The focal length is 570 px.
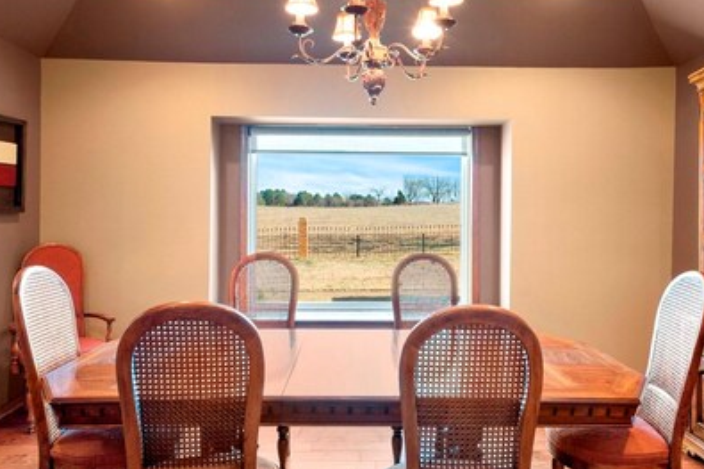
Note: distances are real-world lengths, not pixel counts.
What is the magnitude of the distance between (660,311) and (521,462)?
1183 mm

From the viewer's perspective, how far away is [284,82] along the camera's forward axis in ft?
12.7

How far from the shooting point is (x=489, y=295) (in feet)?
14.1

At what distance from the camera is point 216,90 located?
388 centimetres

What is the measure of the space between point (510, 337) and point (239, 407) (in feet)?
2.47

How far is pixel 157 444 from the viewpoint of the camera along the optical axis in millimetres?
1583

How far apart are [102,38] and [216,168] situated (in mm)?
1111

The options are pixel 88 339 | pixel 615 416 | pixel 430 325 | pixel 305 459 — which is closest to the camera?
pixel 430 325

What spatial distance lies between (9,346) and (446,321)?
3.32 metres

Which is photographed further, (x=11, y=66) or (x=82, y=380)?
(x=11, y=66)

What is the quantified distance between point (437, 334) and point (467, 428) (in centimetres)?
29

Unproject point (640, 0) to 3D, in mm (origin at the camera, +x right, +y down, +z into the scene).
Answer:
(1770, -1429, 3368)

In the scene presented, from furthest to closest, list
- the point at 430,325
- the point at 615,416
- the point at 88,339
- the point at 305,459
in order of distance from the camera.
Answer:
the point at 88,339 > the point at 305,459 > the point at 615,416 > the point at 430,325

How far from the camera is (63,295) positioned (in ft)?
7.89

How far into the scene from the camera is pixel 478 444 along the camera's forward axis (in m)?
1.53

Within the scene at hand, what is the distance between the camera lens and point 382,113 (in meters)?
3.87

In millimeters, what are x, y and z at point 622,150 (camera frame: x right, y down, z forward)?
(1871, -578, 3827)

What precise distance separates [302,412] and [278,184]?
9.05ft

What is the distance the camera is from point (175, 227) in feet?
12.9

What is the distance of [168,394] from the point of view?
1.55 meters

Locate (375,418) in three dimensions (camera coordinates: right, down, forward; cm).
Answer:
(8, 59, 184)

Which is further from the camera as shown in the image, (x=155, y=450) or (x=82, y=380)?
(x=82, y=380)
